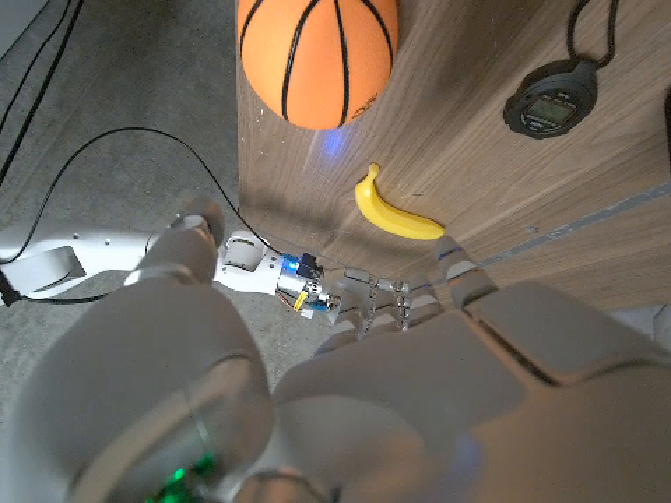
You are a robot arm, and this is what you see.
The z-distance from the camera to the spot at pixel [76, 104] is 100.1 centimeters.
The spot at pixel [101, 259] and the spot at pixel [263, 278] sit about 25.4 centimeters from each other.
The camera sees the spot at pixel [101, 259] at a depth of 47.9 centimeters.
